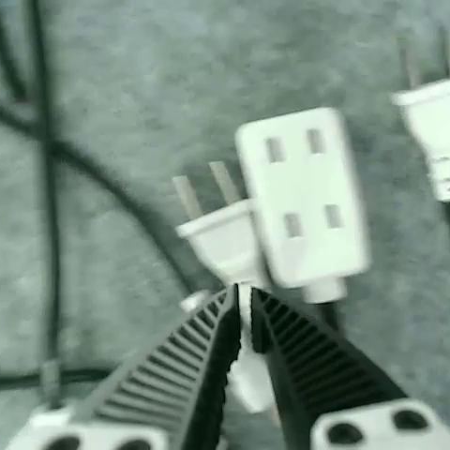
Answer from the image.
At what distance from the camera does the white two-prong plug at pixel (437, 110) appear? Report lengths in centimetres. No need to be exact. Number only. 13
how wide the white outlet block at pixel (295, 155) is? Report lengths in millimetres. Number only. 29
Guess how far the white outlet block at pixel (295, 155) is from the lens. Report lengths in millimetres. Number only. 116
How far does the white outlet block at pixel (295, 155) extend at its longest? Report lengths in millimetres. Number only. 47
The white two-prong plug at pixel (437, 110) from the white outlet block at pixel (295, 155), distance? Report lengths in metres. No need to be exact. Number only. 0.05
